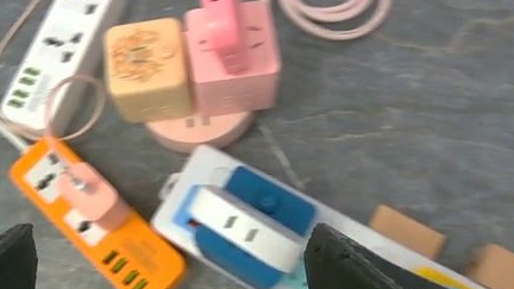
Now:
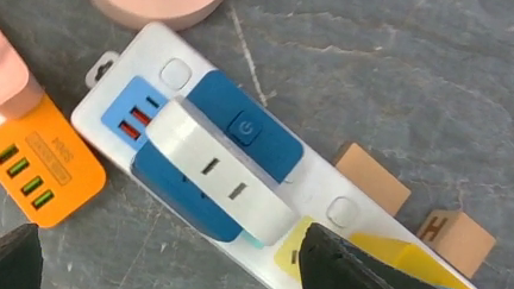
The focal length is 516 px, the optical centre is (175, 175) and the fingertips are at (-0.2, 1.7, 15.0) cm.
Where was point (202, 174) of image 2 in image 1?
[226, 228]
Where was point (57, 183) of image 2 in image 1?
[148, 273]
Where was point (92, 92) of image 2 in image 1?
[164, 202]
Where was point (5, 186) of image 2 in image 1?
[111, 280]
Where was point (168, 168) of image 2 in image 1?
[218, 240]
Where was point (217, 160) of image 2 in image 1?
[235, 217]
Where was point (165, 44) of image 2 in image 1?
[211, 158]
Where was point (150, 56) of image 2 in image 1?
[201, 169]
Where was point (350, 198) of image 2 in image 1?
[382, 247]
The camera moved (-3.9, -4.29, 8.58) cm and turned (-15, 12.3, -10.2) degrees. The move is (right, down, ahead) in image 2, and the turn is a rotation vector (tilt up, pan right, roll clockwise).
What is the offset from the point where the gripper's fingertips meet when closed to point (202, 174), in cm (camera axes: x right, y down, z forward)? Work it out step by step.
Same point in image 1: (226, 228)
Lens distortion: small
Corrected for the turn = (226, 228) rotated by (15, -12.3, 10.2) degrees = (117, 90)
Disparity in x = 117 − 202 = -85 px
Pixels from centre = 117 − 175 = -58 px
Depth = (focal length × move right − pixels from centre × move ahead) ÷ disparity = (516 × (-3.9) − (-58) × 8.58) ÷ (-85) = (-2012.4 − (-497.64)) ÷ (-85) = -1514.76 ÷ (-85) = 17.8 cm
Right of the camera = (x − centre x) × depth ÷ focal length = (202 − 175) × 17.8 ÷ 516 = 0.9 cm
Down from the camera = (y − centre y) × depth ÷ focal length = (174 − 175) × 17.8 ÷ 516 = 0.0 cm
Offset = (right, down, depth) − fingertips = (0.9, 0.0, 17.8) − (-0.2, 1.7, 15.0) = (1.1, -1.7, 2.8) cm
If I closed now, would that point be between the fingertips? no
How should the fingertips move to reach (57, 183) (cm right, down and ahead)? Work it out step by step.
Same point in image 1: (148, 273)
Lens distortion: small
Corrected for the turn = (148, 273) rotated by (15, -12.3, 10.2) degrees = (30, 121)
Disparity in y = 121 − 183 = -62 px
Pixels from centre = 121 − 175 = -54 px
Depth = (focal length × move down − pixels from centre × move ahead) ÷ disparity = (516 × (-4.29) − (-54) × 8.58) ÷ (-62) = (-2213.64 − (-463.32)) ÷ (-62) = -1750.32 ÷ (-62) = 28.2 cm
Right of the camera = (x − centre x) × depth ÷ focal length = (57 − 175) × 28.2 ÷ 516 = -6.4 cm
Down from the camera = (y − centre y) × depth ÷ focal length = (183 − 175) × 28.2 ÷ 516 = 0.4 cm
Offset = (right, down, depth) − fingertips = (-6.4, 0.4, 28.2) − (-0.2, 1.7, 15.0) = (-6.2, -1.3, 13.2) cm
If I closed now, would that point be between the fingertips? no
